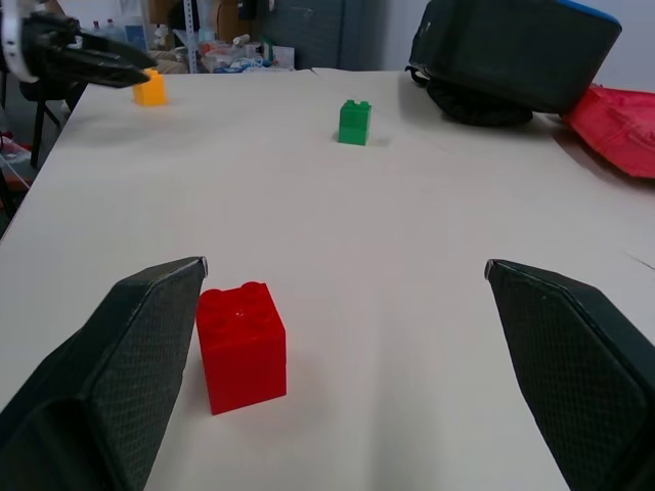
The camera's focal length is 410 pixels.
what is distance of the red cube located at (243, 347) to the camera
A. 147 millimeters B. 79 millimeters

A.

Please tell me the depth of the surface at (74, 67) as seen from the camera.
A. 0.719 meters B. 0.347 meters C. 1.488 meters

B.

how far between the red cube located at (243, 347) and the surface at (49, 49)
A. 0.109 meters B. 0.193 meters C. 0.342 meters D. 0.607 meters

C.

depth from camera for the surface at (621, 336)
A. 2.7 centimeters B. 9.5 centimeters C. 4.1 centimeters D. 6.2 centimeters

D.

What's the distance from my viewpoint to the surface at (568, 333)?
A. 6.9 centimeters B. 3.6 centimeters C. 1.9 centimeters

A.

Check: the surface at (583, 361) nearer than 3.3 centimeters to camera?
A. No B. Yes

A.

